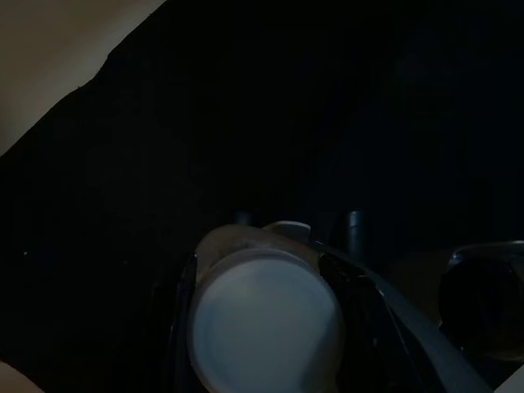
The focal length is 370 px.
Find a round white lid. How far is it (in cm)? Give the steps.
Location: (264, 328)
Edge pixels: (188, 333), (341, 333)
Size in pixels = 341 - 188 = 153 px
Actual size ~ 3.6 cm
Distance = focal length * actual size / size in pixels = 370 * 3.6 / 153 = 8.7 cm
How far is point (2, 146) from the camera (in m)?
0.544
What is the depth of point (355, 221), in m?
0.607
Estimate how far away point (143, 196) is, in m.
0.573
